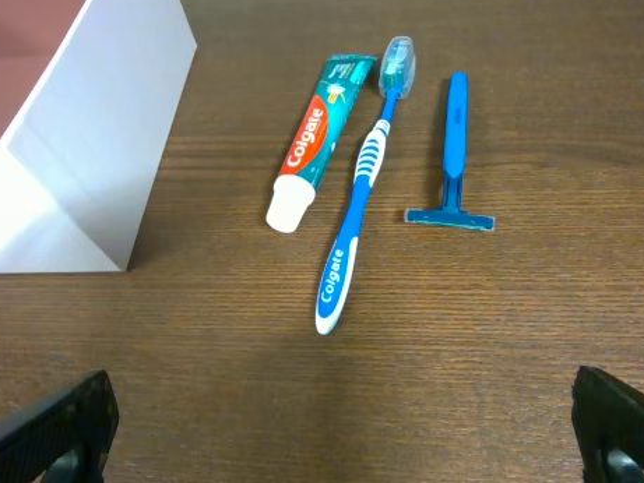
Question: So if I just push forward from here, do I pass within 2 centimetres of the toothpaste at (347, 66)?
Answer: no

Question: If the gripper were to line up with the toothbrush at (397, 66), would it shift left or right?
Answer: right

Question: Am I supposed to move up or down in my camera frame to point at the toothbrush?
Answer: up

